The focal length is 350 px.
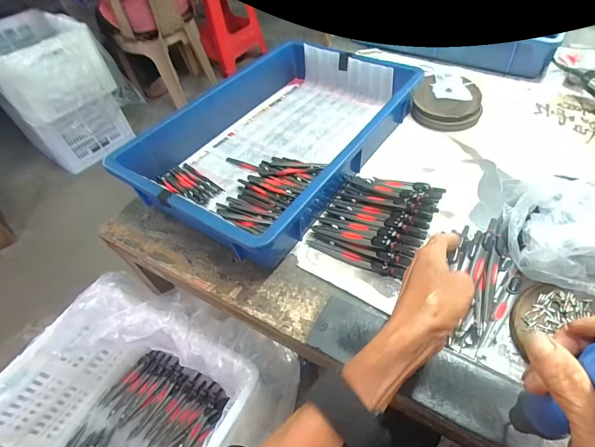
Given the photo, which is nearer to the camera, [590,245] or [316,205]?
[590,245]

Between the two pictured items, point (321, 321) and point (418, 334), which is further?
point (321, 321)

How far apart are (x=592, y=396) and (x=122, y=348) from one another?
28.73 inches

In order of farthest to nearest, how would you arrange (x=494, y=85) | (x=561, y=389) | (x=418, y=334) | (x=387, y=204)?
(x=494, y=85)
(x=387, y=204)
(x=418, y=334)
(x=561, y=389)

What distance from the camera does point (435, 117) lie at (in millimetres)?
569

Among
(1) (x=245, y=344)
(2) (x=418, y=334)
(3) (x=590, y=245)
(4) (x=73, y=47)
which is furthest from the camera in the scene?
(4) (x=73, y=47)

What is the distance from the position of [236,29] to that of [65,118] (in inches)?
39.63

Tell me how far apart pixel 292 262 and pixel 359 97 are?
0.366m

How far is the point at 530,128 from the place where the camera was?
1.758 feet

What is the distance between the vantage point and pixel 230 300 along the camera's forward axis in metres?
0.406

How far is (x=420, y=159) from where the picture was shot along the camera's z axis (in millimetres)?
522

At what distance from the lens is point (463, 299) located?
238 mm

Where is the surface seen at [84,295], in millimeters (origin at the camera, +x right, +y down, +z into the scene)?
(-330, 113, 571)

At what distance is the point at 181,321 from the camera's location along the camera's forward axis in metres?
0.529

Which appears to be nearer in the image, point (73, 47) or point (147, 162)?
point (147, 162)

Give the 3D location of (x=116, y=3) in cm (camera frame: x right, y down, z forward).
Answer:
(-69.1, -84.9, 139.8)

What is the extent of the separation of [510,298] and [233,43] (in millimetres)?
1946

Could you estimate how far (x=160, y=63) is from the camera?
5.193 ft

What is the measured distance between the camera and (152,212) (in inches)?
19.50

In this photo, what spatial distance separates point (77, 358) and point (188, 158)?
0.380 meters

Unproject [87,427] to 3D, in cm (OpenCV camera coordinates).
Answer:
(-36.0, 35.3, 63.2)

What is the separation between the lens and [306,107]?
2.083 ft

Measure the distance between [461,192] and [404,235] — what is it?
0.143 metres
